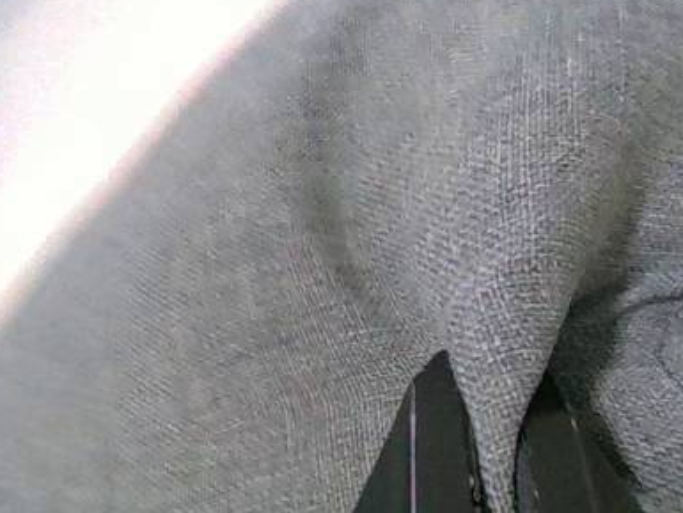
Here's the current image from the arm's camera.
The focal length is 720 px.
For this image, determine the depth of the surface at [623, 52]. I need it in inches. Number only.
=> 4.2
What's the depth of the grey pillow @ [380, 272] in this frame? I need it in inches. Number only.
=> 4.7
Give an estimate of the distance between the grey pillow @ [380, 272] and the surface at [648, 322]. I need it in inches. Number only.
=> 1.7
